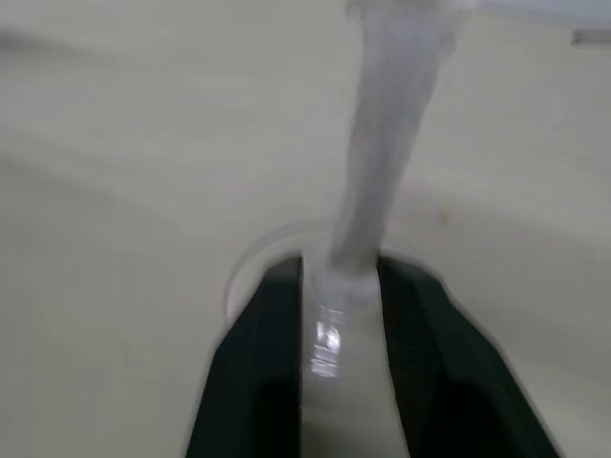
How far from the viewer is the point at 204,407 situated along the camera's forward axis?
0.06 metres

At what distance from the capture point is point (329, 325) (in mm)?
96

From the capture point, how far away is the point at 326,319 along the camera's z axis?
0.10 m
